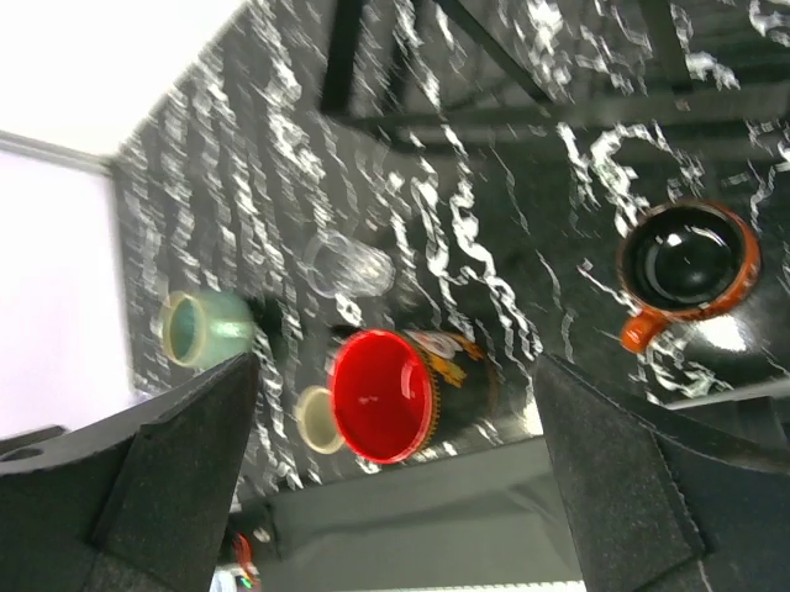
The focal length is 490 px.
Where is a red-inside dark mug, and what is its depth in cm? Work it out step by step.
Location: (407, 389)
Edges: (334, 418), (479, 349)
Size in pixels = √((479 − 334)² + (418 − 349)²) = 161 px
Real size ≈ 14.2 cm
Depth = focal length × real size ÷ size in pixels = 490 × 14.2 ÷ 161 = 43.2 cm
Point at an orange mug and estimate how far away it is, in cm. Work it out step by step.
Location: (689, 258)
Edges: (651, 210), (702, 318)
Size in pixels = √((702 − 651)² + (318 − 210)²) = 119 px
Real size ≈ 7.8 cm
Depth = focal length × real size ÷ size in pixels = 490 × 7.8 ÷ 119 = 32.1 cm
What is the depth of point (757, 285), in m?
0.332
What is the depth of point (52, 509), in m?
0.061
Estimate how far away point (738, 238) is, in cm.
29.5
